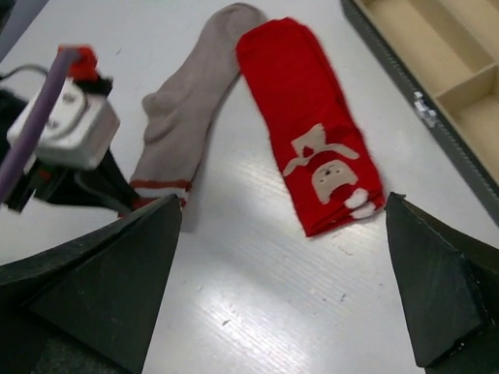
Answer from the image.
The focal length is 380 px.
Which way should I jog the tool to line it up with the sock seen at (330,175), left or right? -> Right
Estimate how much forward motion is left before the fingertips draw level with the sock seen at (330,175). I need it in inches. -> 5.1in
